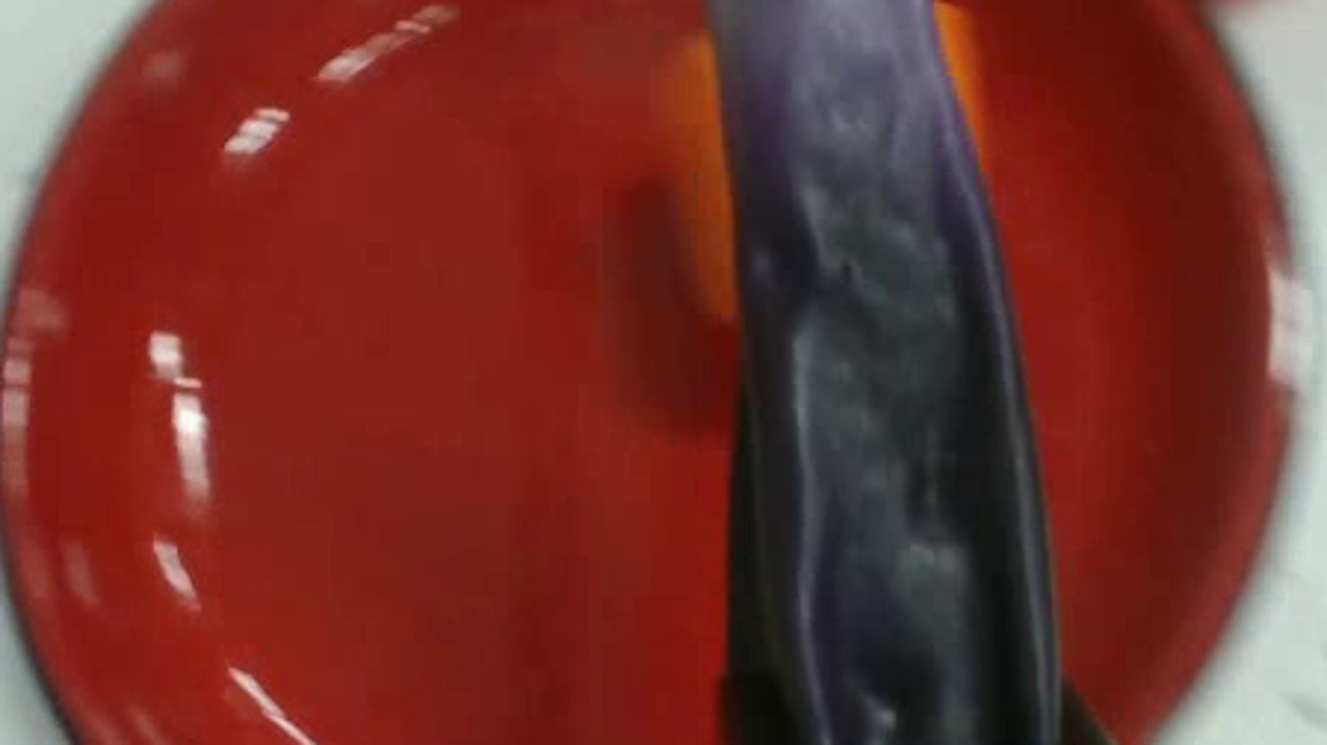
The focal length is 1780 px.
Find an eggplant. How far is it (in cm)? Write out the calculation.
Pixel: (902, 530)
Edges: (747, 409), (1023, 378)
Size in the image = sqrt((1023 - 747)^2 + (409 - 378)^2) = 278 px
Real size ≈ 2.6 cm
Depth = focal length * real size / size in the image = 1780 * 2.6 / 278 = 16.6 cm
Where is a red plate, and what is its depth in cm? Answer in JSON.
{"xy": [370, 388], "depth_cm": 36.9}
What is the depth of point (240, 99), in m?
0.37
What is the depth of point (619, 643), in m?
0.35
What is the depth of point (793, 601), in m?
0.16
